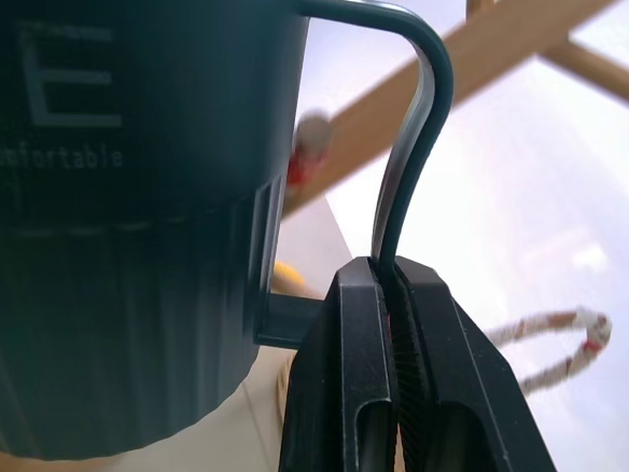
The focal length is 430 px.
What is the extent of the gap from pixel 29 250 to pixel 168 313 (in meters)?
0.024

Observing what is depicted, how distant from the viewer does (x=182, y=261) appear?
7.3cm

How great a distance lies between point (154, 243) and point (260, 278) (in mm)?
29

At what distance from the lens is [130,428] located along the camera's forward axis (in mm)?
91

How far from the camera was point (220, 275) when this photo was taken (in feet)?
0.263

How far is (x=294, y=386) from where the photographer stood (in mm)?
64

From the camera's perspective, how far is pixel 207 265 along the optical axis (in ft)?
0.252

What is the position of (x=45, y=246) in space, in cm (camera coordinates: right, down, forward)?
(-3.9, 0.2, 6.2)

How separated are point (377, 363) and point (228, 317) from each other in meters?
0.038

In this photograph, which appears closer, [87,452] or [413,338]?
[413,338]

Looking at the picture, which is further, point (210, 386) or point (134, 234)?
point (210, 386)

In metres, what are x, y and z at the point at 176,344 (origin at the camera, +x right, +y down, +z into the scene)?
(-0.027, 0.021, 0.082)

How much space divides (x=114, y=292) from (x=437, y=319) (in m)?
0.054

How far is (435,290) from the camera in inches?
2.96

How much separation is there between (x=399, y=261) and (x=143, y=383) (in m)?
0.057

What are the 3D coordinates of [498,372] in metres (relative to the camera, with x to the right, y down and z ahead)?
(0.027, 0.020, 0.063)

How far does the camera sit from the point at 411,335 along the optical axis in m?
0.067

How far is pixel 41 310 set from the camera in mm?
68

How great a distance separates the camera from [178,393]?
3.63 inches

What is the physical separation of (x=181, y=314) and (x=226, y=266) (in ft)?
0.039
